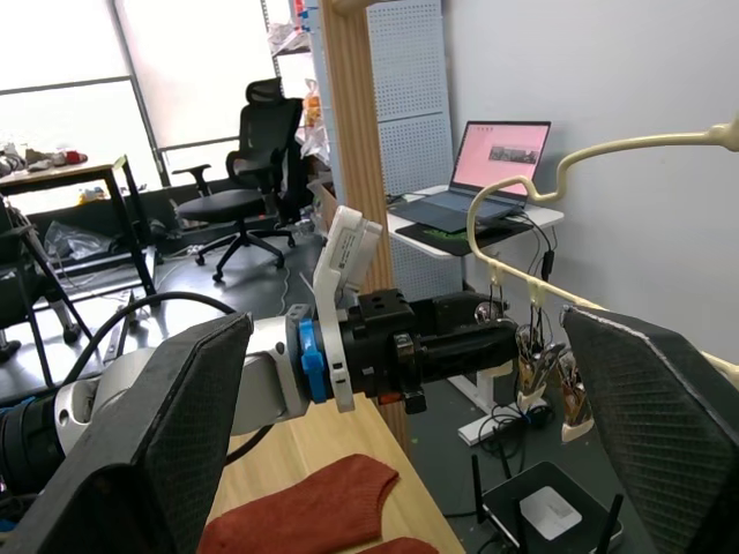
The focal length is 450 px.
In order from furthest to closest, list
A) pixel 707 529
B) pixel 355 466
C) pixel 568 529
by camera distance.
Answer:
pixel 568 529 > pixel 355 466 > pixel 707 529

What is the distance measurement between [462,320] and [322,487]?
0.246 m

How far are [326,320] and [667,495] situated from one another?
0.649ft

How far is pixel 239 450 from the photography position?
1.079 ft

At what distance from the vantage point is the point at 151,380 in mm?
72

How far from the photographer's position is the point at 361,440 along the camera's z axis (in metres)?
0.485

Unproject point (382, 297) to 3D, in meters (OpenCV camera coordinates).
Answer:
(0.008, 0.014, 0.279)

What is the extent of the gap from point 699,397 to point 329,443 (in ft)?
1.515

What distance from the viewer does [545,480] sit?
1.086m

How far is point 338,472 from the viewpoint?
44.7 centimetres

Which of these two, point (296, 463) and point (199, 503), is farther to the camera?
point (296, 463)

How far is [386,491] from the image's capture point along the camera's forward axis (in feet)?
1.388

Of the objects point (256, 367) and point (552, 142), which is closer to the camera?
point (256, 367)

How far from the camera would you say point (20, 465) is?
0.241m

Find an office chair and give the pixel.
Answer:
(248, 128)

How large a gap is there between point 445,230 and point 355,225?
0.963 m

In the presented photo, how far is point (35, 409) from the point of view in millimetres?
252

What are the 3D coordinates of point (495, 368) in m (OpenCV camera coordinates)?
(0.077, 0.057, 0.275)
